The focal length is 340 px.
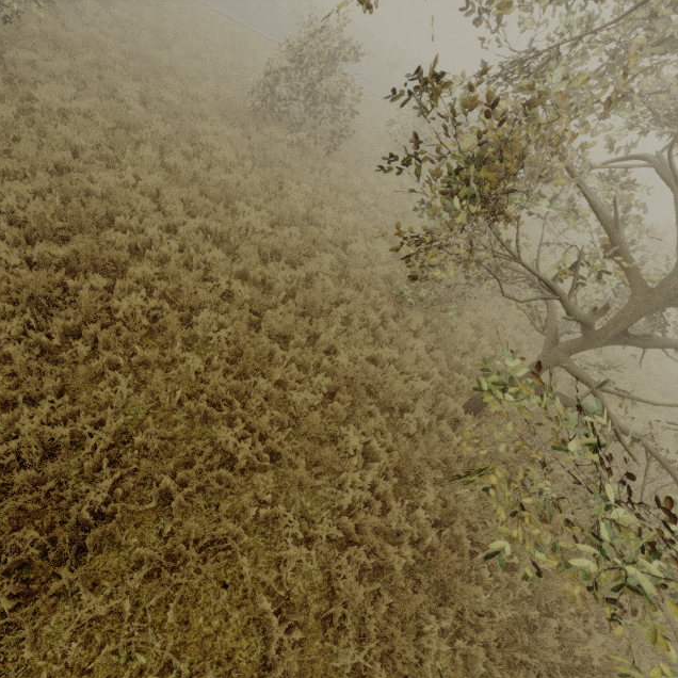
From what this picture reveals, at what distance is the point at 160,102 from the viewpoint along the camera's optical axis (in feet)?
34.1

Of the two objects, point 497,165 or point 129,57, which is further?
point 129,57

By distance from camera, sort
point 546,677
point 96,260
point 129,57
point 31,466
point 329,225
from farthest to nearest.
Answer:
point 129,57 → point 329,225 → point 96,260 → point 546,677 → point 31,466

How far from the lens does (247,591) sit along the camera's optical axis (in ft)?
13.7

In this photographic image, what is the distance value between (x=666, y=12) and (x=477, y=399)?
5.53m

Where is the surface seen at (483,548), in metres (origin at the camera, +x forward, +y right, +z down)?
(5.58, 2.36, 3.42)

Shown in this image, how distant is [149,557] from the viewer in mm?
3988

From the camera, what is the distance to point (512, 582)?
210 inches

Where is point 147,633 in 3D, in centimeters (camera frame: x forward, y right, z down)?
(365, -205, 316)

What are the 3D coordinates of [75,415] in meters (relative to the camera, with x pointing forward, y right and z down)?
(4.67, -3.62, 1.04)

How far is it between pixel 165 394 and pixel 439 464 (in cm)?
490

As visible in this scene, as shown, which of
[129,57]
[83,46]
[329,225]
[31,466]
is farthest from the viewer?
[129,57]

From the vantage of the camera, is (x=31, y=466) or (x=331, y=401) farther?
(x=331, y=401)

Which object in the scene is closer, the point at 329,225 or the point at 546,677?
the point at 546,677

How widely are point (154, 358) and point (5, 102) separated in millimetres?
7833

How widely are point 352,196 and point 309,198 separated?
1.54 metres

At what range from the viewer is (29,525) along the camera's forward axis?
3844 millimetres

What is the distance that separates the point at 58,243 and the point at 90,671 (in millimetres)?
6432

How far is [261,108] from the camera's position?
41.9 ft

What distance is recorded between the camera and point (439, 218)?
23.2 ft

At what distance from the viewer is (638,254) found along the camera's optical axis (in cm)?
1654

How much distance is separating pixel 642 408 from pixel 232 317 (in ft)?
36.5

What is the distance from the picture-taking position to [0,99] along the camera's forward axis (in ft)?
25.7
